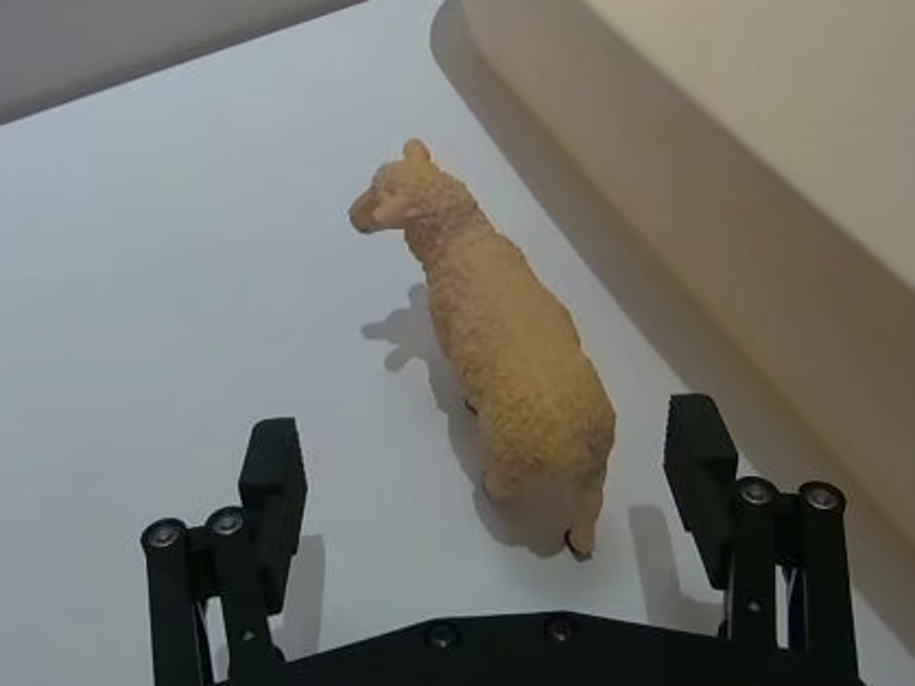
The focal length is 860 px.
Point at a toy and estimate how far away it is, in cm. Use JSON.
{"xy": [509, 339], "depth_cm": 18.2}
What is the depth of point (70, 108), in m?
0.336
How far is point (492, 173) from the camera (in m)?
0.289
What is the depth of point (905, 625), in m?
0.182
